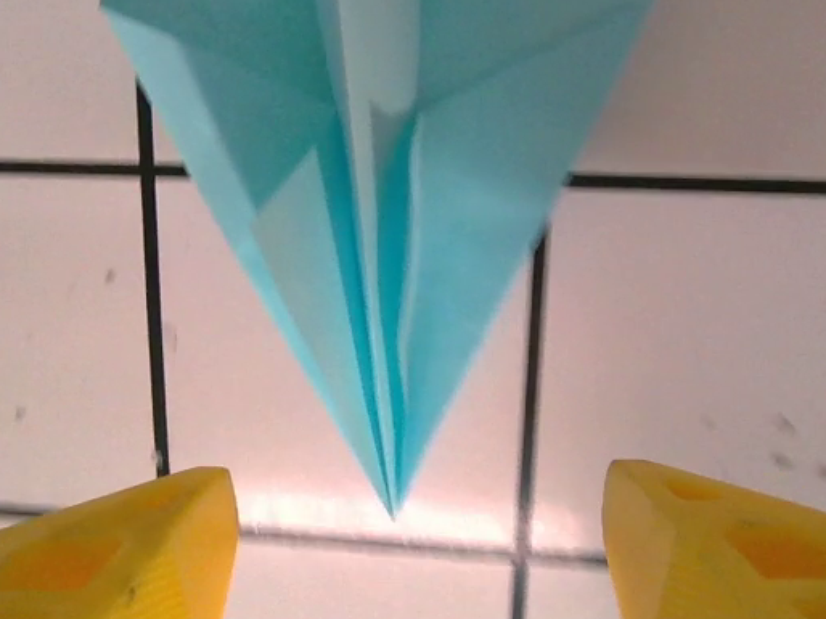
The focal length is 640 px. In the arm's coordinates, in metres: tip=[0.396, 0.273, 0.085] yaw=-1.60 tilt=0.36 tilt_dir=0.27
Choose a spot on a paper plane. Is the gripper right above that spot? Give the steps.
Paper plane: at (380, 145)
Where the gripper would land: (442, 370)
Offset right in the image ≈ -0.014 m
Offset up in the image ≈ 0.055 m
Image right, in the arm's axes = (cos(yaw), sin(yaw)) = (cos(-1.60), sin(-1.60)) = (-0.029, -1.000)
Image up, in the arm's axes = (-sin(yaw), cos(yaw)) = (1.000, -0.029)
Move = offset right * image right + offset up * image up = -0.014 * (-0.029, -1.000) + 0.055 * (1.000, -0.029) = (0.055, 0.012) m
Target = tip + move = (0.396, 0.273) + (0.055, 0.012) = (0.451, 0.285) m
Distance to move = sqrt(0.055^2 + 0.012^2) = 0.056 m
Lined up (within 0.02 m)? 0.056 >= 0.02, so no
